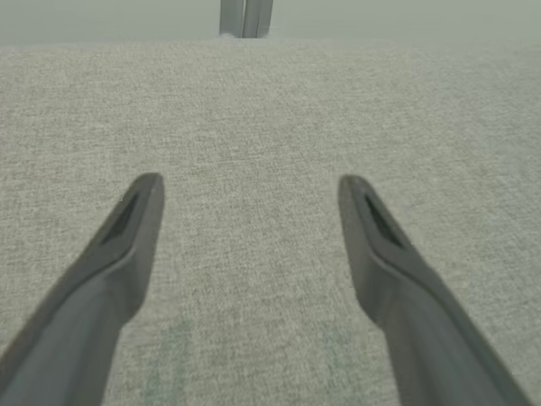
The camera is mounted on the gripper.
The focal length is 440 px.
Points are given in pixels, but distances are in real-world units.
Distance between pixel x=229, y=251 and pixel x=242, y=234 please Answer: Approximately 0.9 centimetres.
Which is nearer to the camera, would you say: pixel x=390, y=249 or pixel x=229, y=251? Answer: Pixel x=390, y=249.
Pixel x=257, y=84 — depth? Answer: Approximately 25.5 centimetres.
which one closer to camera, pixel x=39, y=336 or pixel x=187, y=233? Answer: Pixel x=39, y=336.
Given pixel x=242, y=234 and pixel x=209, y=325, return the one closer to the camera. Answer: Pixel x=209, y=325.
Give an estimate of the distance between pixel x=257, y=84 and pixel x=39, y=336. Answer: Approximately 21.3 centimetres.
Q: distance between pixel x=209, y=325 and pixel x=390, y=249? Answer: Approximately 7.5 centimetres.
